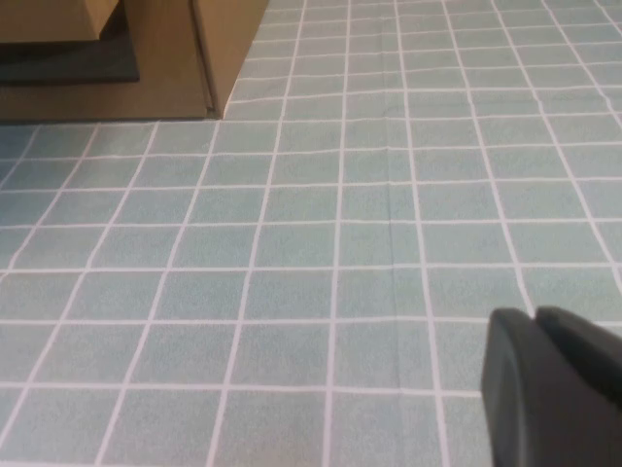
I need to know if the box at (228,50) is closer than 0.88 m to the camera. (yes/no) Yes
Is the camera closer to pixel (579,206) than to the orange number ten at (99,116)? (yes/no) I can't spot any orange number ten.
